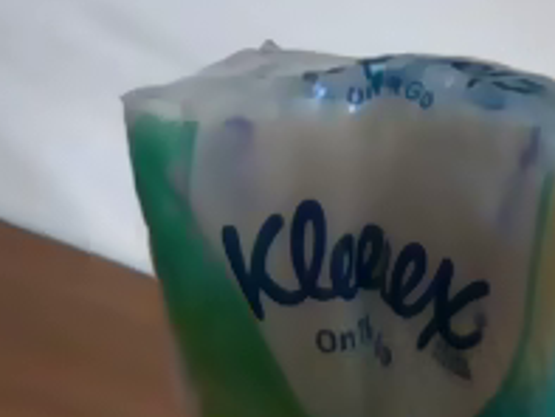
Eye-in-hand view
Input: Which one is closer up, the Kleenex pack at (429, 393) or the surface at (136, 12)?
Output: Kleenex pack at (429, 393)
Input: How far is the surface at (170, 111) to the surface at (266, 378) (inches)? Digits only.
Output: 1.0
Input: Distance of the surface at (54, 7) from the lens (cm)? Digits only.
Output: 47.0
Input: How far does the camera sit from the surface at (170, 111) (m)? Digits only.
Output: 0.089
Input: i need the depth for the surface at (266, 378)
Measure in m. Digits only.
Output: 0.088
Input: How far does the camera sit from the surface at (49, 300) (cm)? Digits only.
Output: 57.7
